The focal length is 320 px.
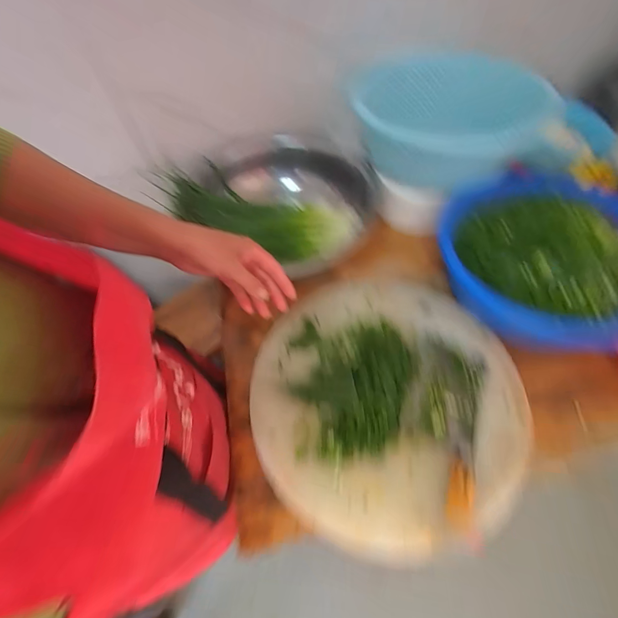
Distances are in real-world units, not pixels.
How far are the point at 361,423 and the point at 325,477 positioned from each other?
0.298ft

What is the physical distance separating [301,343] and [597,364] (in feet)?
1.52

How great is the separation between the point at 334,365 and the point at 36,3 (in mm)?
767

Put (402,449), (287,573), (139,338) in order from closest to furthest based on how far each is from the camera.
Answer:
(139,338), (402,449), (287,573)

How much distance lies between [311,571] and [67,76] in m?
1.56

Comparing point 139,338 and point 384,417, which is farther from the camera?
point 384,417

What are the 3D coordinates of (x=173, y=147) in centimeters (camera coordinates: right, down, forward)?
(-31.2, -37.2, 74.2)

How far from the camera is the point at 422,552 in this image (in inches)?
15.12

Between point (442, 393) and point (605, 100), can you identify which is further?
point (605, 100)

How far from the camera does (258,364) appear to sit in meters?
0.55

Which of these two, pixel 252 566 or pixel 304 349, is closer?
pixel 304 349

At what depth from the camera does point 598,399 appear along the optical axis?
0.49 meters

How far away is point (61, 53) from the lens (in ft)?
1.96

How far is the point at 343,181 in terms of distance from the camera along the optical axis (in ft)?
2.44

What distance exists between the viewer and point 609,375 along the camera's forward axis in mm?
492

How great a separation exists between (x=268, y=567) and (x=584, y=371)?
1203 mm

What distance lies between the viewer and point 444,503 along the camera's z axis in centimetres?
40.1

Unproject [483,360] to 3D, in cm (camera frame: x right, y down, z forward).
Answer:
(28.1, 8.3, 51.7)

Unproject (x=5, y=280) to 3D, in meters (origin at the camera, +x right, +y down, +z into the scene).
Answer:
(-0.157, -0.015, 0.166)

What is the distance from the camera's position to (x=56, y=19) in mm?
545

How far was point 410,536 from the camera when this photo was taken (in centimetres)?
39.2

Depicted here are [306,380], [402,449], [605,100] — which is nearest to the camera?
[402,449]

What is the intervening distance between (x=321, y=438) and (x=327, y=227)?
424 mm
